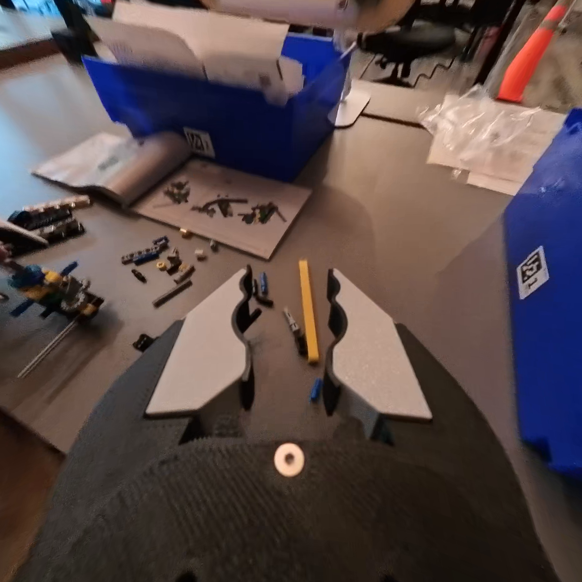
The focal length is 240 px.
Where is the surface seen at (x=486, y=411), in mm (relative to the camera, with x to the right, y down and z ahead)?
(141, 87, 176)

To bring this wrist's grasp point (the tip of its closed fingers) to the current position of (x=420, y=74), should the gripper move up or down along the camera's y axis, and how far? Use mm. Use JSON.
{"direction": "up", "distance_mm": 2114}

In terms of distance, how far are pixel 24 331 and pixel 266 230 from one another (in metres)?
0.232

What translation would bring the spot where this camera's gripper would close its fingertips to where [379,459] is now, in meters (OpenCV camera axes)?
(0.018, 0.049, -0.103)

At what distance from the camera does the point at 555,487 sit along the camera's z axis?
152 mm

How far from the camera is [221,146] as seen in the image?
0.315m

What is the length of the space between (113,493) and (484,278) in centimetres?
30.3

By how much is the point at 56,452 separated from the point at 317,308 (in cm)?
21.4

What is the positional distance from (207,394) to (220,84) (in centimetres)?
30.4

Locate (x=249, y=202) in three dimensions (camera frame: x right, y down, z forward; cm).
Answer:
(-5.1, -10.8, 29.9)

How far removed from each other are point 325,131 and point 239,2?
202mm

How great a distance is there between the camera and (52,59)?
1.946 feet

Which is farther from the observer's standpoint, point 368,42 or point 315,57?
point 368,42

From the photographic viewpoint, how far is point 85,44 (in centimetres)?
56.2

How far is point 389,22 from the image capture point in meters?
0.290

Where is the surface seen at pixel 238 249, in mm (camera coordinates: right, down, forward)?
(-55, -44, 258)

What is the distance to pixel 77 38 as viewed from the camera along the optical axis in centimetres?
54.8

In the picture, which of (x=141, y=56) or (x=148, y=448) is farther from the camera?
(x=141, y=56)

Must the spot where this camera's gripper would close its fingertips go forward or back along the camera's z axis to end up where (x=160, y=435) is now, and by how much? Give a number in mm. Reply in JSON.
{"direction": "back", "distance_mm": 95}

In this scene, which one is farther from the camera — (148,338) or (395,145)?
(395,145)

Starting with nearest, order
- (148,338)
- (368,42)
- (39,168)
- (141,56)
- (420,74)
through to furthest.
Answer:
1. (148,338)
2. (141,56)
3. (39,168)
4. (368,42)
5. (420,74)

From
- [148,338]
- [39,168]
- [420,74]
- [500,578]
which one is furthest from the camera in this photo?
[420,74]

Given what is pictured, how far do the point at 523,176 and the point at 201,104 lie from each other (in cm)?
43.0

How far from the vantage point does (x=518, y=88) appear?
6.395 feet

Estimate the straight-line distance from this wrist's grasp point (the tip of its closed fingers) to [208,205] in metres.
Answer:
0.194

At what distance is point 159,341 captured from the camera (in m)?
0.083

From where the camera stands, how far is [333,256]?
25.6 cm
